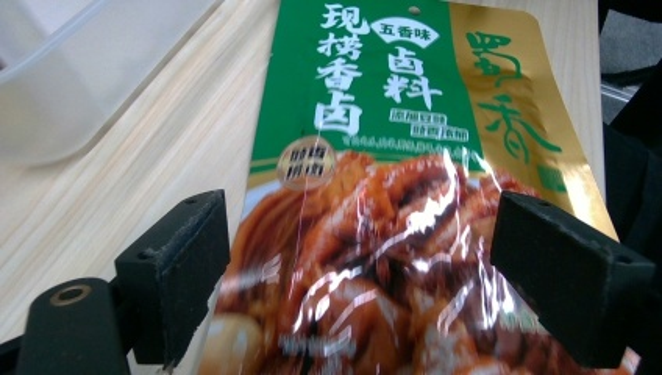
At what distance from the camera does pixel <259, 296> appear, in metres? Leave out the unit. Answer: 0.120
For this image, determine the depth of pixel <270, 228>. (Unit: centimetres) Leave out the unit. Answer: 13.3
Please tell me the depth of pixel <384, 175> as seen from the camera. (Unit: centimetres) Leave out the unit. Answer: 14.3
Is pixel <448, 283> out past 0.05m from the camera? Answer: yes
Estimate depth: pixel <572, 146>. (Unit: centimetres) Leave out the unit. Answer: 17.0
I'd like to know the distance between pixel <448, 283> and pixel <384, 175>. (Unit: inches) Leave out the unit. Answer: 1.9
